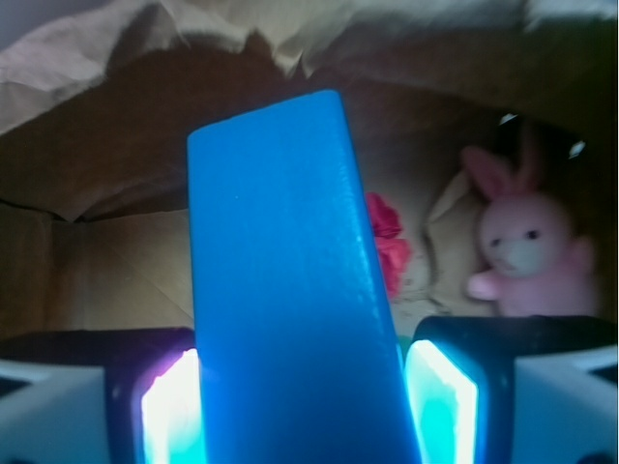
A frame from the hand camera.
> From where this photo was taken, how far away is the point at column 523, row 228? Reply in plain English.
The camera sees the point at column 523, row 228 at a depth of 12.5 cm.
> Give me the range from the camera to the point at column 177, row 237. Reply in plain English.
The distance from the camera to the point at column 177, row 237 is 17.4 cm.
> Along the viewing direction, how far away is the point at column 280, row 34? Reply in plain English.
The camera is separated from the point at column 280, row 34 by 7.1 cm.
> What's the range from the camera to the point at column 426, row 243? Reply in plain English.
The range from the camera to the point at column 426, row 243 is 15.9 cm.
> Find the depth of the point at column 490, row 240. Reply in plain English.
From where the picture was taken, the point at column 490, row 240 is about 13.7 cm away.
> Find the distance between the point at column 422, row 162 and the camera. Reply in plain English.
The point at column 422, row 162 appears at a camera distance of 16.1 cm.
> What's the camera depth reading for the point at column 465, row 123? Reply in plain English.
Relative to the camera, the point at column 465, row 123 sits at a depth of 15.0 cm.
